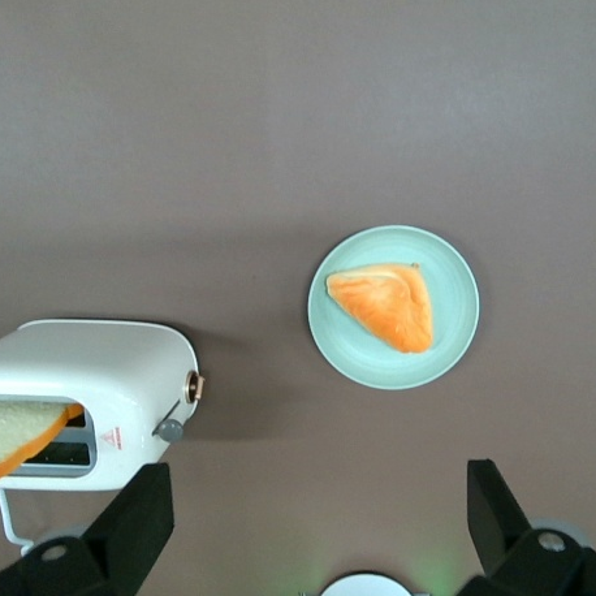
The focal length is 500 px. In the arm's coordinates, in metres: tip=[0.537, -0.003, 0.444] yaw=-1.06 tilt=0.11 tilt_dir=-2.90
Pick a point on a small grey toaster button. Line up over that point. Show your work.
Small grey toaster button: pixel (172, 430)
Spot straight below the gripper: (360, 241)
Offset right in the picture: about -0.185 m
Offset up in the picture: about -0.165 m
Picture right, in the arm's axes = (cos(yaw), sin(yaw)) = (cos(-1.06), sin(-1.06)) = (0.489, -0.872)
Picture up, in the arm's axes = (-sin(yaw), cos(yaw)) = (0.872, 0.489)
Move = offset right * picture right + offset up * picture up = -0.185 * (0.489, -0.872) + (-0.165) * (0.872, 0.489) = (-0.234, 0.081) m
New position = tip + move = (0.537, -0.003) + (-0.234, 0.081) = (0.303, 0.078) m
Distance to move = sqrt((-0.234)^2 + 0.081^2) = 0.248 m
Lined up already (within 0.02 m)? 0.248 >= 0.02, so no
